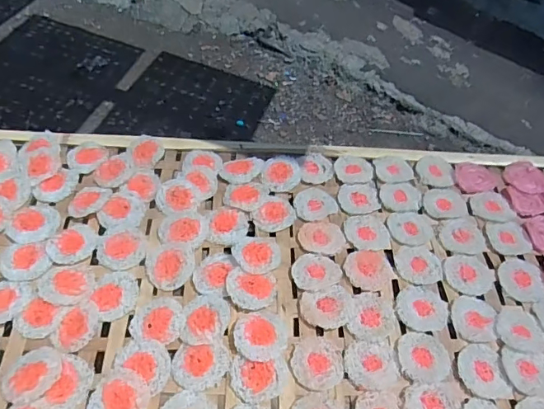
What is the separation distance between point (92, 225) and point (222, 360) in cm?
27.3

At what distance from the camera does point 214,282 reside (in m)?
0.612

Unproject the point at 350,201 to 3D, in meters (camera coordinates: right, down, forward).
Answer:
(0.121, -0.004, 0.717)

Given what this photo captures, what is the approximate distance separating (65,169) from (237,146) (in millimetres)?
269

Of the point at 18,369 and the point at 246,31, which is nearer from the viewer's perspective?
the point at 18,369

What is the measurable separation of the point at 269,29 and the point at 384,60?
0.509m

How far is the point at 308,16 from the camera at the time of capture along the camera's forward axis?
6.727ft

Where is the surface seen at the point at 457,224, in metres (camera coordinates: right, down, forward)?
(0.276, 0.030, 0.696)

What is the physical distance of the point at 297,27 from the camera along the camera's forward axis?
6.568 ft

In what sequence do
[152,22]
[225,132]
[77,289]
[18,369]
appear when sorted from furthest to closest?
1. [152,22]
2. [225,132]
3. [77,289]
4. [18,369]

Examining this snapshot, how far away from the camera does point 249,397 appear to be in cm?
53.6

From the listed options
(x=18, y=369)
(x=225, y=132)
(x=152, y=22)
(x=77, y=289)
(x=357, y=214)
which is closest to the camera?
(x=18, y=369)

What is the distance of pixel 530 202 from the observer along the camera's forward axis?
0.724 metres

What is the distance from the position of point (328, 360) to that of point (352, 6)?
189.8cm

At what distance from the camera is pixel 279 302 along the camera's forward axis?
24.05 inches

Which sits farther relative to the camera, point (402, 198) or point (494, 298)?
point (402, 198)

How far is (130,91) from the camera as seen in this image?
1.803 m

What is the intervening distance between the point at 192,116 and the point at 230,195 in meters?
1.163

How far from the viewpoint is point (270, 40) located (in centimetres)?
202.5

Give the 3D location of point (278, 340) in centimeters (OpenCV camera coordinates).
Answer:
(0.8, 16.8, 57.8)

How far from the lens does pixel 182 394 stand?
1.754 feet

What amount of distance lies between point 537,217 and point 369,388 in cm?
38.7
